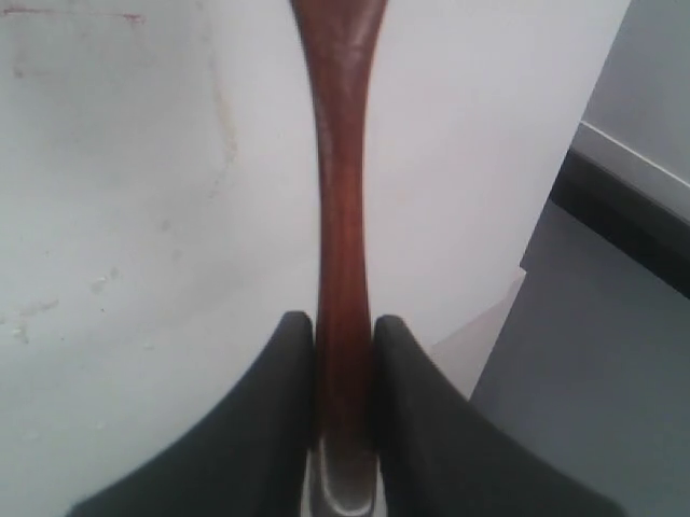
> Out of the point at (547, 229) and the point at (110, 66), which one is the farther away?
The more distant is the point at (547, 229).
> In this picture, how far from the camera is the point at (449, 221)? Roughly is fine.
Depth: 407 millimetres.
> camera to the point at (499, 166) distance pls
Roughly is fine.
The depth is 405 millimetres.
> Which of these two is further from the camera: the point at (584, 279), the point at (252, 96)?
The point at (584, 279), I'd say.
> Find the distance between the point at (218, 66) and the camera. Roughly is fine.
Estimated at 209 millimetres.
